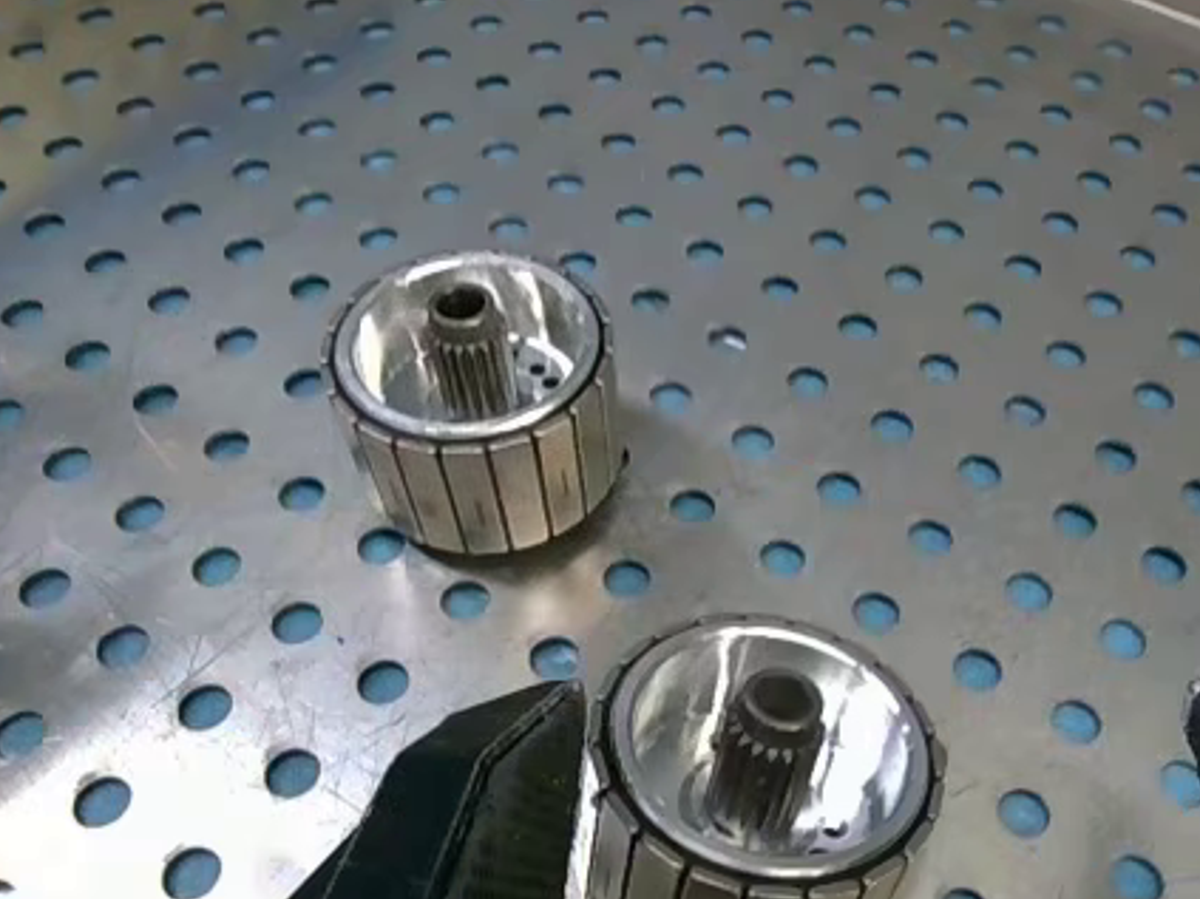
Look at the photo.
How broad is the metal roller at <469, 361>?
(a) 3.4 cm
(b) 5.2 cm
(a) 3.4 cm

